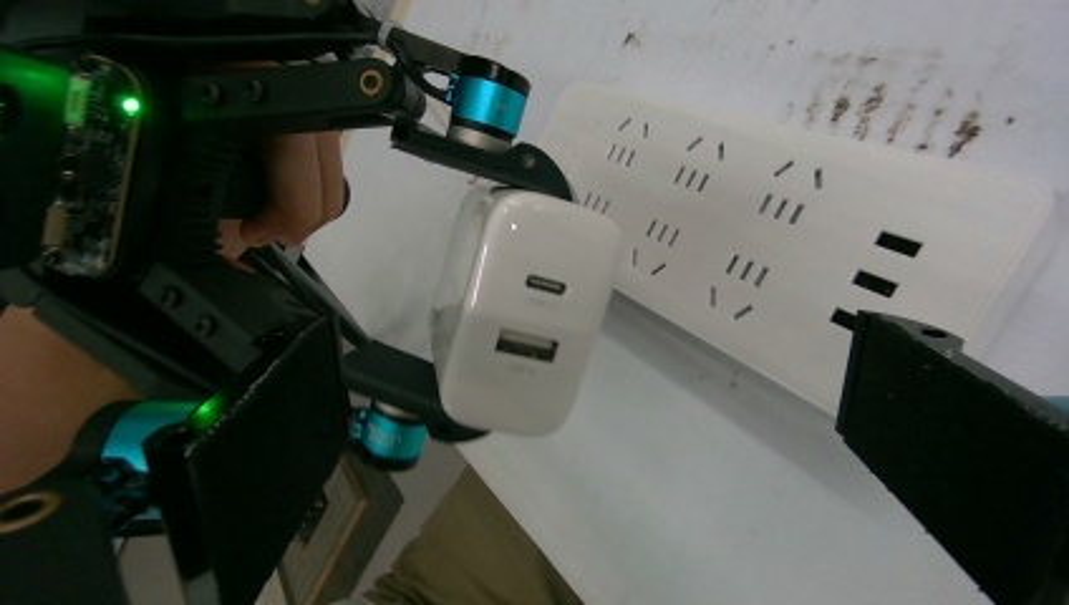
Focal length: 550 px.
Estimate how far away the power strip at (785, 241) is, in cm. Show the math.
Physical span ≈ 8.8 cm
Endpoints: (758, 368), (809, 131)
Span in the image = sqrt((809 - 758)^2 + (368 - 131)^2) = 242 px
Distance = focal length * physical span / span in the image = 550 * 8.8 / 242 = 20.0 cm
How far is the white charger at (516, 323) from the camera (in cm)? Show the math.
Physical span ≈ 3.8 cm
Endpoints: (489, 429), (549, 197)
Span in the image = sqrt((549 - 489)^2 + (429 - 197)^2) = 240 px
Distance = focal length * physical span / span in the image = 550 * 3.8 / 240 = 8.7 cm
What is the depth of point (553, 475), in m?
0.28
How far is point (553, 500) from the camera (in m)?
0.27
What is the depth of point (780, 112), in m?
0.24
